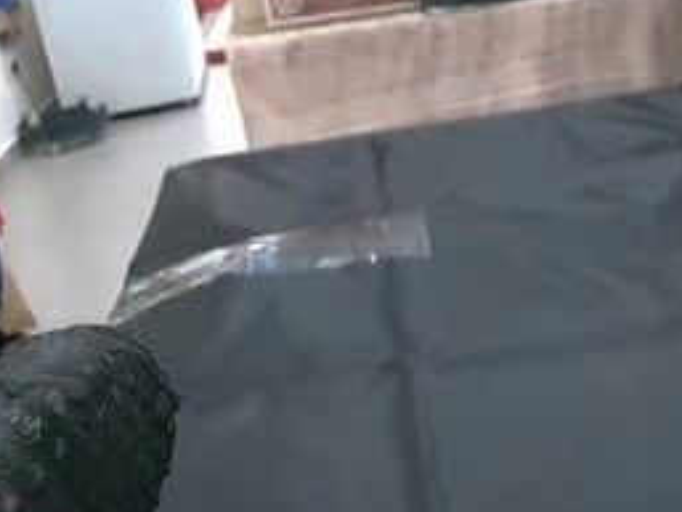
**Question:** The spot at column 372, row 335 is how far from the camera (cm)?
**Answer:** The spot at column 372, row 335 sits about 46.3 centimeters away.

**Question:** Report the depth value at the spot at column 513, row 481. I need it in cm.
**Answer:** Maybe 35.7 centimeters.

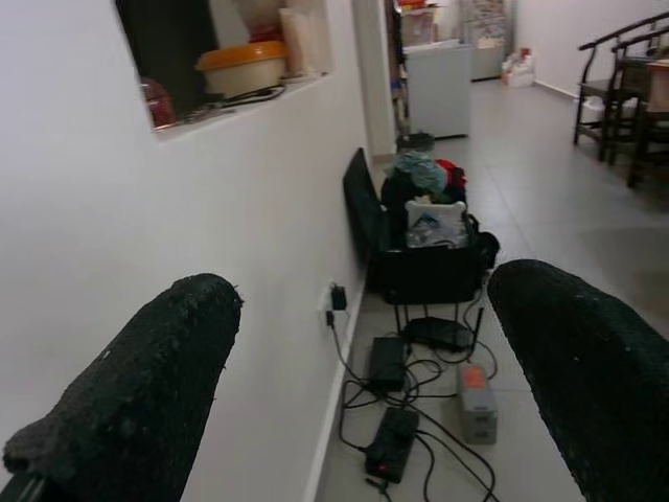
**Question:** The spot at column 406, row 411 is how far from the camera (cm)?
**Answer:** The spot at column 406, row 411 sits about 108.8 centimeters away.

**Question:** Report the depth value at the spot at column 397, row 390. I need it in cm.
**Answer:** Maybe 117.3 centimeters.

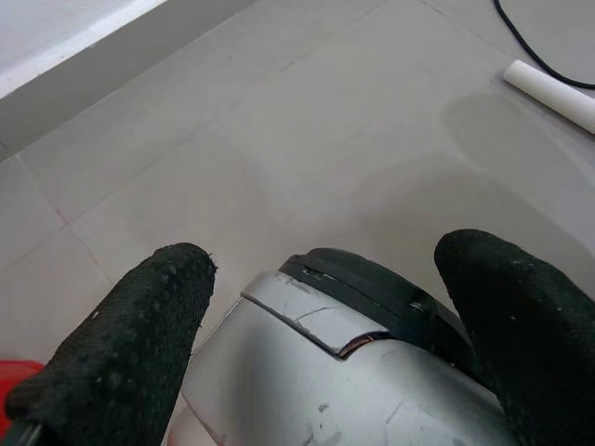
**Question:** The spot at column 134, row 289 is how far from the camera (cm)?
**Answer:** The spot at column 134, row 289 sits about 7.1 centimeters away.

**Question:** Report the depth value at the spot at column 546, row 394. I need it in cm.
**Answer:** Maybe 6.3 centimeters.

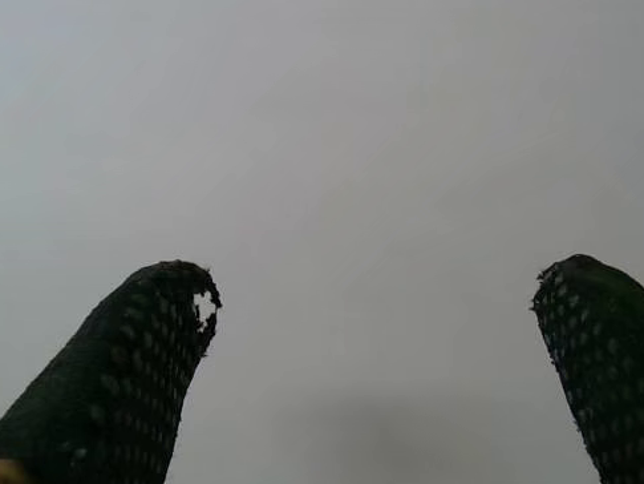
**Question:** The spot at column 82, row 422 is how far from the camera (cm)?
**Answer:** The spot at column 82, row 422 sits about 6.1 centimeters away.

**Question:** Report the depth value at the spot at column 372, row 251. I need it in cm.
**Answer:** Maybe 44.9 centimeters.

